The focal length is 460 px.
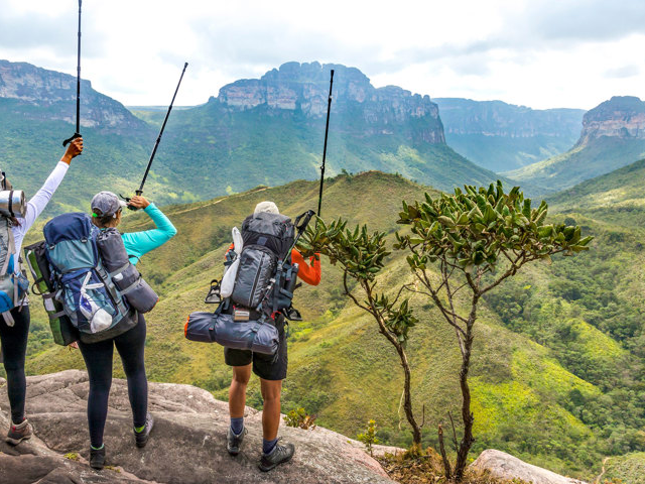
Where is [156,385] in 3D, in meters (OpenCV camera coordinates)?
(-3.30, 2.85, 8.80)

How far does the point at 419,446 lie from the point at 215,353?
30946 mm

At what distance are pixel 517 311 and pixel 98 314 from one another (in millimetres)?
48014

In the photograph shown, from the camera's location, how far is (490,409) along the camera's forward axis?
3255 centimetres

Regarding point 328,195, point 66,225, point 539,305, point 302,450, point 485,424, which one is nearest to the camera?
point 66,225

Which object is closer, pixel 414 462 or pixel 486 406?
pixel 414 462

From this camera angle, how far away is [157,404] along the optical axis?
7119 millimetres

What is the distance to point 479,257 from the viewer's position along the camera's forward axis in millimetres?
4776

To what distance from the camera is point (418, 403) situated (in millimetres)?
29785

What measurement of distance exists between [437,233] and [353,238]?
98 cm

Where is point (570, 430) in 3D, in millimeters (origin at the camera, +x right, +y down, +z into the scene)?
(16593, 12707, 33052)

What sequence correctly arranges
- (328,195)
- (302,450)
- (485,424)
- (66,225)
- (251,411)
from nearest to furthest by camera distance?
(66,225) < (302,450) < (251,411) < (485,424) < (328,195)

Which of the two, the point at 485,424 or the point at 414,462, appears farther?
the point at 485,424

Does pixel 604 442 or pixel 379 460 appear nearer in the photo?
pixel 379 460

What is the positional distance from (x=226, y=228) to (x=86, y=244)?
2332 inches

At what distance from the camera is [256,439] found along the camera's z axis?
5.08 meters

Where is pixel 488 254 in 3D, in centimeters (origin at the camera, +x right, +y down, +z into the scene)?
(163, 13, 478)

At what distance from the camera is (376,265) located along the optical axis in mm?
5646

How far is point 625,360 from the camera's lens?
43363mm

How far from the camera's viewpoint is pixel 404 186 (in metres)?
60.6

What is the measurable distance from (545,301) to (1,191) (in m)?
50.8

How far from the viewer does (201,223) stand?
205ft

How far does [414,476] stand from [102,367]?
3.85 m
